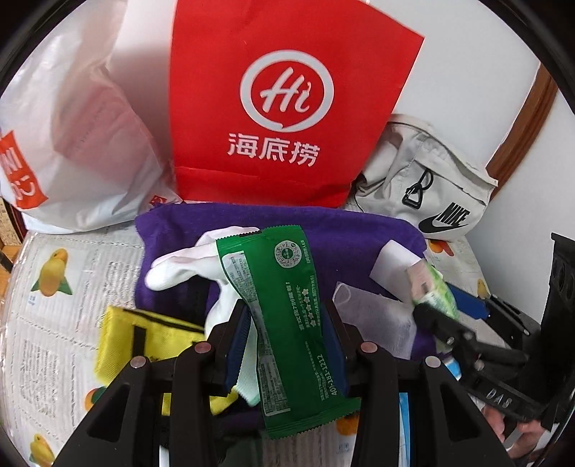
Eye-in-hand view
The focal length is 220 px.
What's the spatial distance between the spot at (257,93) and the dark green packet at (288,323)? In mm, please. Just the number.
189

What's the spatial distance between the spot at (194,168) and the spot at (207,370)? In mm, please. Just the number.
224

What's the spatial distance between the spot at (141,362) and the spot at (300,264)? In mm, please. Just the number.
95

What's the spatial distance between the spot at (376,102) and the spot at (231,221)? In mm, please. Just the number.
199

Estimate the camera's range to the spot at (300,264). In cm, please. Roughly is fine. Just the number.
13

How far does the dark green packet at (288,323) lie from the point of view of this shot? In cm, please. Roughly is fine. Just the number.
11

